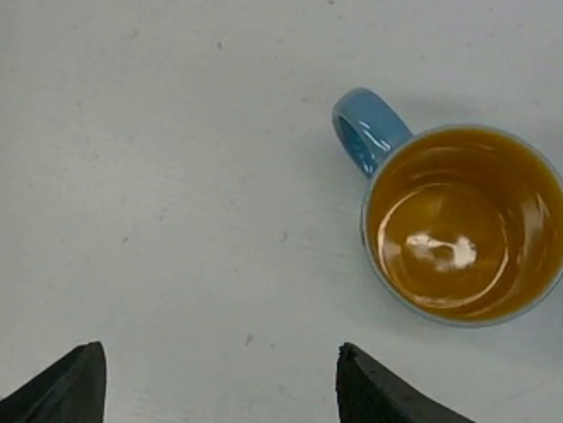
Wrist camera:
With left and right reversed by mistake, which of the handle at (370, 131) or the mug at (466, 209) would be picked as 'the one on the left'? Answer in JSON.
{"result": "the mug"}

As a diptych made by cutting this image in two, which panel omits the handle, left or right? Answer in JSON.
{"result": "left"}

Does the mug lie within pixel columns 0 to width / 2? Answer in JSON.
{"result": "no"}

